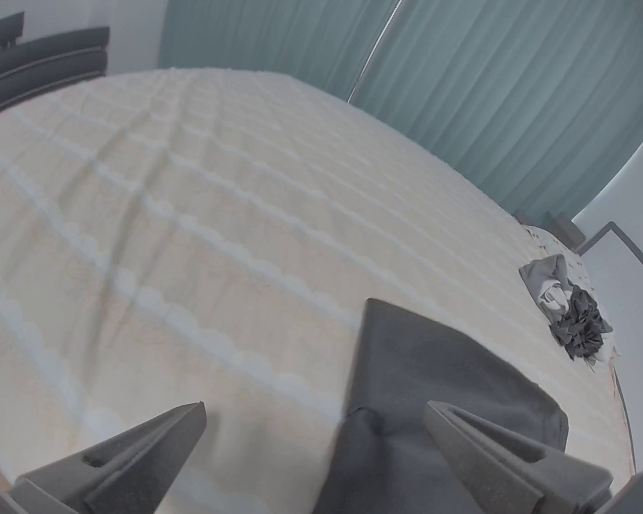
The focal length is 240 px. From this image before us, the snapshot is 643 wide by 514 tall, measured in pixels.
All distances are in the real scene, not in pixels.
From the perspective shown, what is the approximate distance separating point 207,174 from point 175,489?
281mm

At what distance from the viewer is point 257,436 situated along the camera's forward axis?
0.107 m

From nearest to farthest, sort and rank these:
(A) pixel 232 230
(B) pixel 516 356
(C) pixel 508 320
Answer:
(A) pixel 232 230
(B) pixel 516 356
(C) pixel 508 320

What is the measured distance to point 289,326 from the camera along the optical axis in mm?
167

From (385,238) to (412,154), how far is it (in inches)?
25.38

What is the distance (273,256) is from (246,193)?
93mm

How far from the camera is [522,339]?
1.015ft

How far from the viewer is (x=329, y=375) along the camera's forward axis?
0.152m

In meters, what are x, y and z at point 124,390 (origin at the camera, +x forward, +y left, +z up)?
(0.092, 0.108, -0.069)

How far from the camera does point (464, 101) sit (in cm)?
116.4

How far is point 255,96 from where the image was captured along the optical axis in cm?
55.8

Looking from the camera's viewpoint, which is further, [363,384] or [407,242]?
[407,242]

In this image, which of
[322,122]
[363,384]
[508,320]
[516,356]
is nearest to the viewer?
[363,384]

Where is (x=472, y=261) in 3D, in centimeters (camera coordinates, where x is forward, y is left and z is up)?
(39.9, -27.7, -0.2)

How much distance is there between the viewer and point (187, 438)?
0.066 meters

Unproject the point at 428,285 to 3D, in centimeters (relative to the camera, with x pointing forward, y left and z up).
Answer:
(28.0, -13.3, -3.2)

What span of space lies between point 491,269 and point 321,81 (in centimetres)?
150.1

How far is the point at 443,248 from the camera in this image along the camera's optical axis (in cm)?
37.3

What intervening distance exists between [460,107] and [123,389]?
5.678 feet

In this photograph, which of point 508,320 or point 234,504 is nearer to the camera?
point 234,504

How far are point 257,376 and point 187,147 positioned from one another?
0.291m

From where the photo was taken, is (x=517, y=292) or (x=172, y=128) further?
(x=517, y=292)

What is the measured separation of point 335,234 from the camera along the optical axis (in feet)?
0.880
